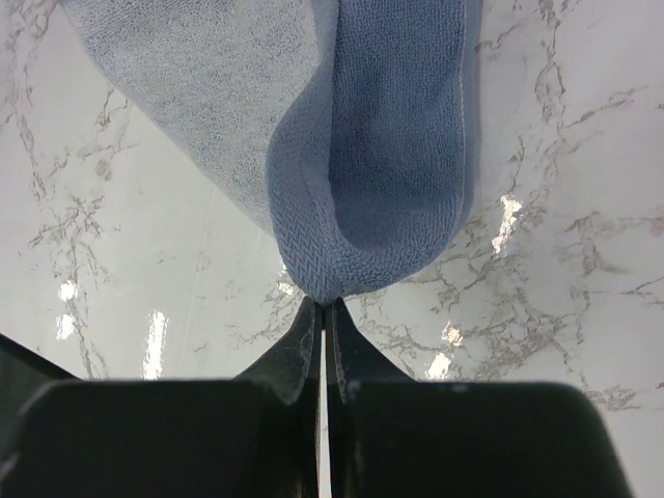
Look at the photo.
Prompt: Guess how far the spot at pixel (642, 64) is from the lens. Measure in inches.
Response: 6.2

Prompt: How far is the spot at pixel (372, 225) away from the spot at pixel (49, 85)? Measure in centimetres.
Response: 23.2

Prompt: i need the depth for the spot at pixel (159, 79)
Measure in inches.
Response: 8.3

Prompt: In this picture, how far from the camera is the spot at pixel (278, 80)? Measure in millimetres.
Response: 200

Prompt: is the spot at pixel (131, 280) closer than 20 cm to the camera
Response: nope

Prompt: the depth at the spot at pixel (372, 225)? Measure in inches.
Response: 6.5

